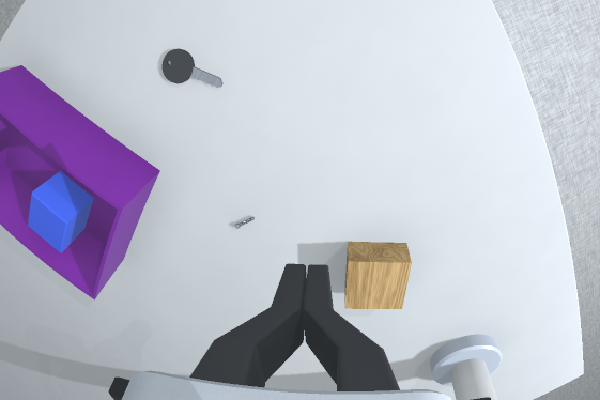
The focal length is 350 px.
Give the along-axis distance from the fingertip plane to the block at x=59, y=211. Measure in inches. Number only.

4.6

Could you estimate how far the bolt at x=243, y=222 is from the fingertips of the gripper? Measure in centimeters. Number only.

19.3

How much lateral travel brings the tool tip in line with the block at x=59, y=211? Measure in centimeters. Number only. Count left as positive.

+24.0

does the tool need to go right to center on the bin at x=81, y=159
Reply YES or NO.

NO

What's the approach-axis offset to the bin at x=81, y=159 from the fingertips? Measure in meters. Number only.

0.115

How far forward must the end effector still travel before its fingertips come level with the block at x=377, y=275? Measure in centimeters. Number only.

13.4

